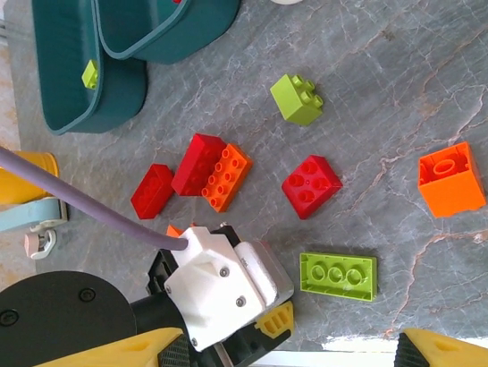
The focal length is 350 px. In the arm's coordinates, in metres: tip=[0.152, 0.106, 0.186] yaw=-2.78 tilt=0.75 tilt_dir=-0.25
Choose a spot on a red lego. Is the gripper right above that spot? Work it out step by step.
Red lego: pixel (313, 183)
Spot straight below the gripper: (449, 253)
Error right in the picture ≈ -0.096 m
Error up in the picture ≈ 0.048 m
Picture right, in the arm's axes = (cos(yaw), sin(yaw)) = (cos(-2.78), sin(-2.78)) = (-0.935, -0.354)
Picture up, in the arm's axes = (-sin(yaw), cos(yaw)) = (0.354, -0.935)
Move = error right × picture right + error up × picture up = -0.096 × (-0.935, -0.354) + 0.048 × (0.354, -0.935) = (0.107, -0.011) m
Target = tip + move = (0.152, 0.106) + (0.107, -0.011) = (0.259, 0.095) m
Distance to move = √(0.107² + (-0.011)²) = 0.108 m
Lined up (within 0.02 m)? 0.108 ≥ 0.02, so no
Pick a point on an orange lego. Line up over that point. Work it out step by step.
Orange lego: pixel (450, 185)
Spot straight below the gripper: (449, 253)
Error right in the picture ≈ 0.005 m
Error up in the picture ≈ 0.044 m
Picture right, in the arm's axes = (cos(yaw), sin(yaw)) = (cos(-2.78), sin(-2.78)) = (-0.935, -0.354)
Picture up, in the arm's axes = (-sin(yaw), cos(yaw)) = (0.354, -0.935)
Move = error right × picture right + error up × picture up = 0.005 × (-0.935, -0.354) + 0.044 × (0.354, -0.935) = (0.011, -0.043) m
Target = tip + move = (0.152, 0.106) + (0.011, -0.043) = (0.163, 0.063) m
Distance to move = √(0.011² + (-0.043)²) = 0.044 m
Already lined up (within 0.02 m)? 0.044 ≥ 0.02, so no
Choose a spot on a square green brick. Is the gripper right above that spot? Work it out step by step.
Square green brick: pixel (346, 277)
Spot straight below the gripper: (449, 253)
Error right in the picture ≈ -0.071 m
Error up in the picture ≈ -0.023 m
Picture right, in the arm's axes = (cos(yaw), sin(yaw)) = (cos(-2.78), sin(-2.78)) = (-0.935, -0.354)
Picture up, in the arm's axes = (-sin(yaw), cos(yaw)) = (0.354, -0.935)
Move = error right × picture right + error up × picture up = -0.071 × (-0.935, -0.354) + (-0.023) × (0.354, -0.935) = (0.058, 0.047) m
Target = tip + move = (0.152, 0.106) + (0.058, 0.047) = (0.210, 0.153) m
Distance to move = √(0.058² + 0.047²) = 0.075 m
Lined up (within 0.02 m)? 0.075 ≥ 0.02, so no
